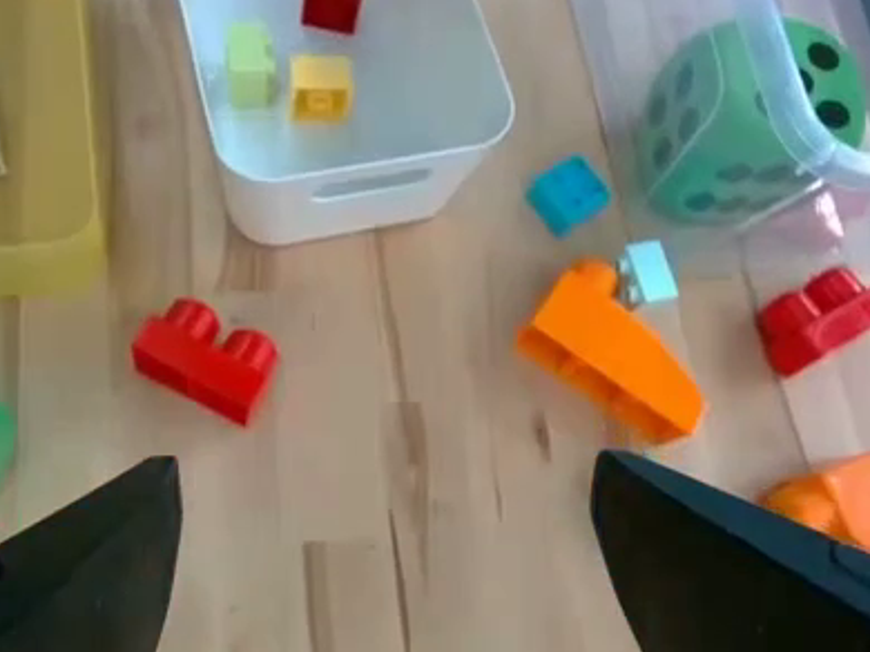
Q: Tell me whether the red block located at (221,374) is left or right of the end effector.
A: Left.
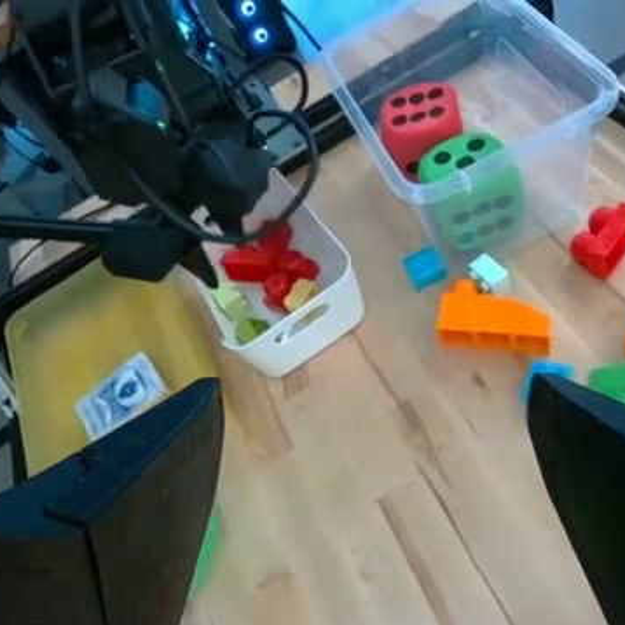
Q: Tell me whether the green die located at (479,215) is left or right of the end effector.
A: Right.
